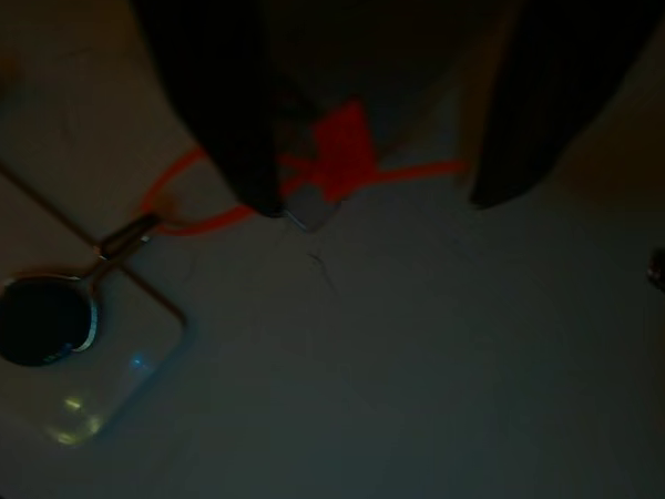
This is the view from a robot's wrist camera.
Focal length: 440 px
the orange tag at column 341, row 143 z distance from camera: 4.4 inches
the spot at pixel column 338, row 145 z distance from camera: 4.4 inches
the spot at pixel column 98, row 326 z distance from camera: 4.4 inches
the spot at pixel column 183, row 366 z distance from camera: 4.6 inches
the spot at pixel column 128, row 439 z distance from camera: 4.6 inches
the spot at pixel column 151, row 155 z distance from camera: 4.4 inches
